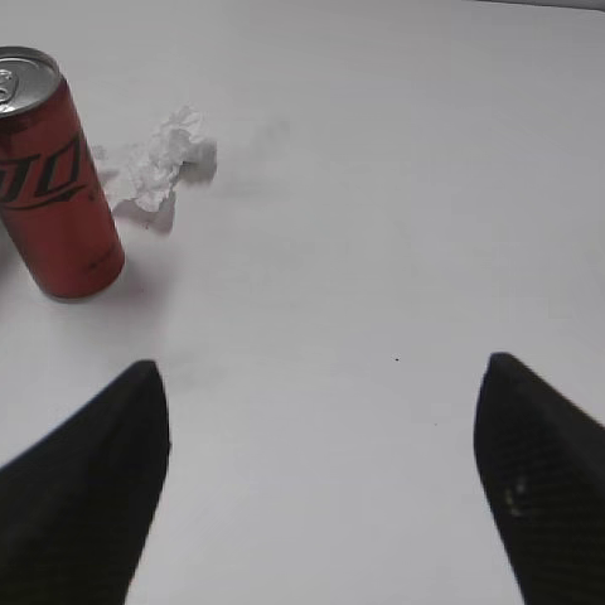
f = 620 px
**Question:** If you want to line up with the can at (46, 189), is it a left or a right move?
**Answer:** left

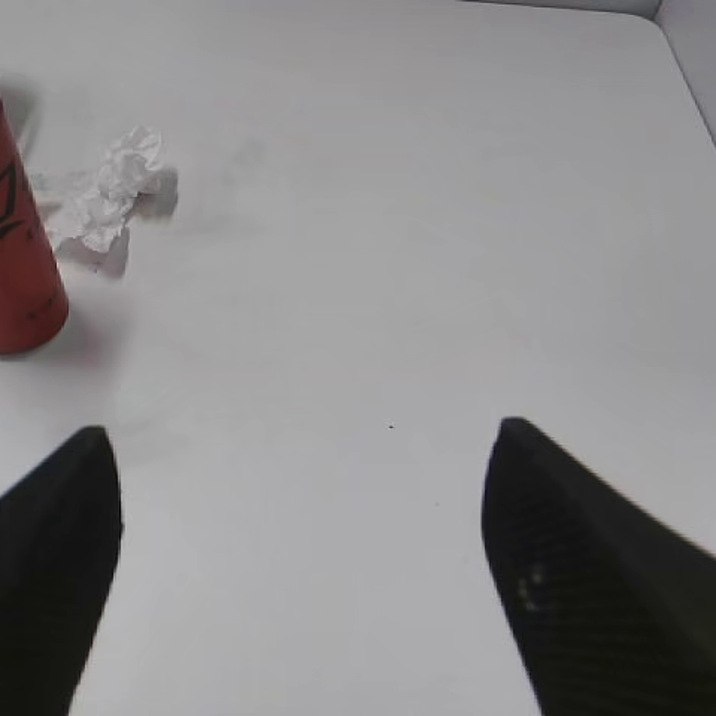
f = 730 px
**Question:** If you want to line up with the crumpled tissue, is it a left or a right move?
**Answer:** left

